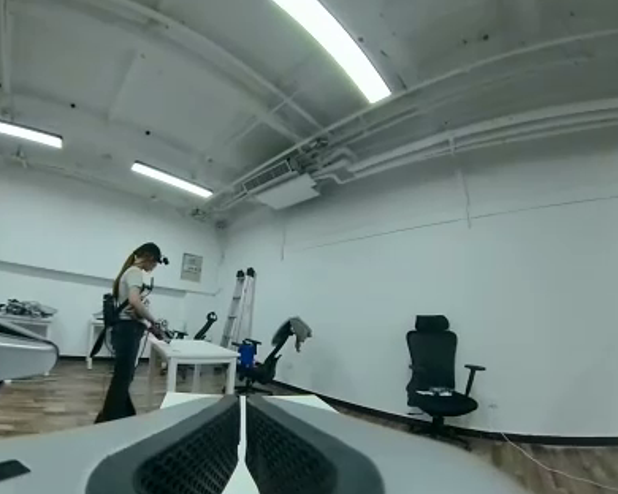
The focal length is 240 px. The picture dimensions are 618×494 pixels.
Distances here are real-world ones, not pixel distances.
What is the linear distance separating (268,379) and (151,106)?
3.68 metres

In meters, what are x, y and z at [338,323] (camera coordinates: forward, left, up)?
(3.080, -0.406, -0.990)

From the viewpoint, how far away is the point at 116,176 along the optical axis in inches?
122.01

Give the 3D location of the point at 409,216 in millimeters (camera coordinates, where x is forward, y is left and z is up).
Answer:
(2940, -1218, 378)

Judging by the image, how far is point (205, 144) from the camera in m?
3.18

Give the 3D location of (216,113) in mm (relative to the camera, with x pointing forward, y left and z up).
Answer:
(2701, 1081, 1741)

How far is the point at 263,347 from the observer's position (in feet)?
12.04

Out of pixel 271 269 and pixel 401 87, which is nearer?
pixel 401 87

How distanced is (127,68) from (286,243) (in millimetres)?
3281

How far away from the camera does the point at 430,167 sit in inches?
115.05

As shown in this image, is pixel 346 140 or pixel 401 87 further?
pixel 346 140

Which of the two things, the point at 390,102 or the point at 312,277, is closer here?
the point at 390,102

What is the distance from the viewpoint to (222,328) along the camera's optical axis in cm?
425.3

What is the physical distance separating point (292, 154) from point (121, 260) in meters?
3.32

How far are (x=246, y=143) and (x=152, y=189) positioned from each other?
200.3 centimetres

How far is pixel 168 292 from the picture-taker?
3871 millimetres

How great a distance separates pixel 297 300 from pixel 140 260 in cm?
237.9

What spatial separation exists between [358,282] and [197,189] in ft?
8.53

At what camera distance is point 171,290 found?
154.52 inches

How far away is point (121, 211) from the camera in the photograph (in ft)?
11.01

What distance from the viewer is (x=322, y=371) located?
298.8 cm
